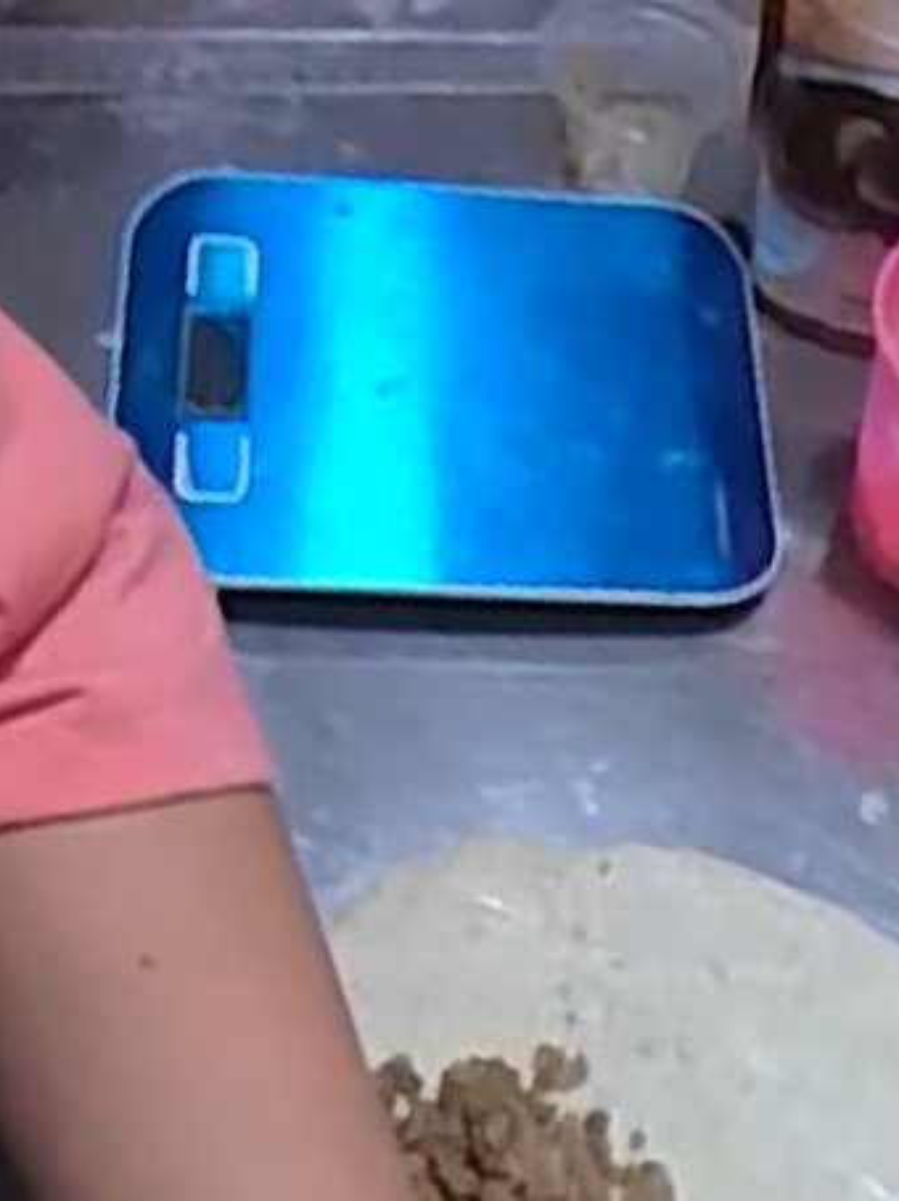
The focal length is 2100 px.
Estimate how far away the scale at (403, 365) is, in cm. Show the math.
Edge pixels: (108, 386), (765, 411)
True span ≈ 18.0 cm
Span in the image = √((765 - 108)² + (411 - 386)²) = 657 px
Distance from the camera = focal length · true span / span in the image = 2100 · 18.0 / 657 = 57.5 cm
